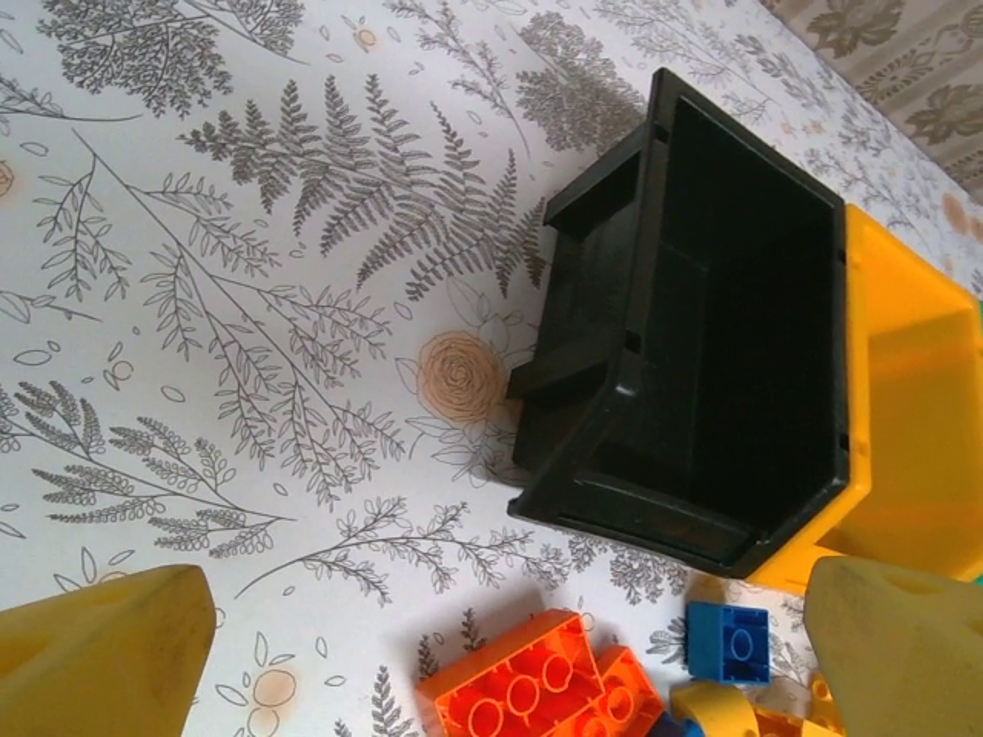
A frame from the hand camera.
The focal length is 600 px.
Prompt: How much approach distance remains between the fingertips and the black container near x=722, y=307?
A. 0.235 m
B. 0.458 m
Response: A

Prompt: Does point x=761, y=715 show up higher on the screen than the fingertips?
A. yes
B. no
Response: B

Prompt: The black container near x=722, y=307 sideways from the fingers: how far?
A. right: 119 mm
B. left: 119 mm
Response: A

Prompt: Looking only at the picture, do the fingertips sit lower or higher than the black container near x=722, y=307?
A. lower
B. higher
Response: A

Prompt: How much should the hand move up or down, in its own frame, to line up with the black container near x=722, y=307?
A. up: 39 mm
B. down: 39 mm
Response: B

